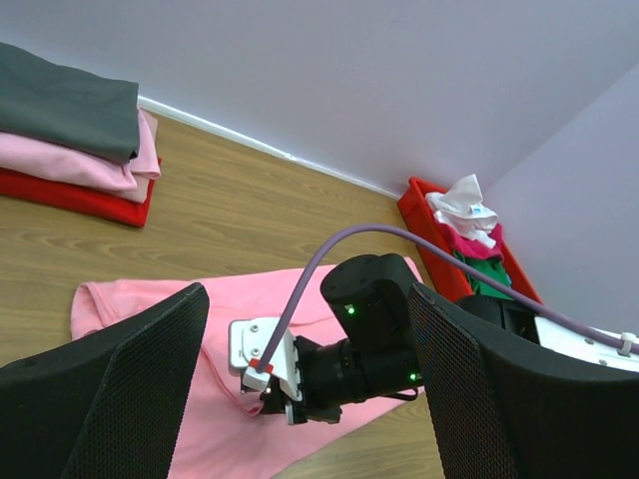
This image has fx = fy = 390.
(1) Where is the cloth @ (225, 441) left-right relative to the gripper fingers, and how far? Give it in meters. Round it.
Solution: Left 0.10m
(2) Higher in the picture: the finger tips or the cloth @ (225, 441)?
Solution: The finger tips
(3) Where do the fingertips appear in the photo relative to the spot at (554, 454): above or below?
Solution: Above
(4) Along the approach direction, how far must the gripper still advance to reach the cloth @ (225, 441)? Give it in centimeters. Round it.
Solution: ~2cm
